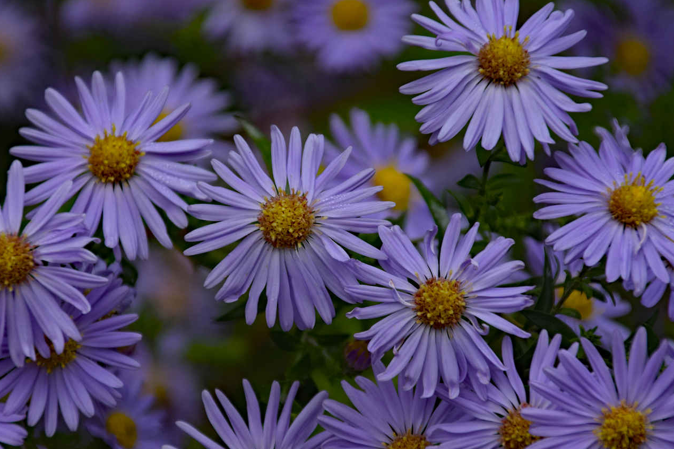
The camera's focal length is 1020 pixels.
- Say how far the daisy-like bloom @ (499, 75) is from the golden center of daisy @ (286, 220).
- My estimate is 4.7 cm.
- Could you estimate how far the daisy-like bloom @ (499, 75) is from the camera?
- The camera is 18.3 cm from the daisy-like bloom @ (499, 75).
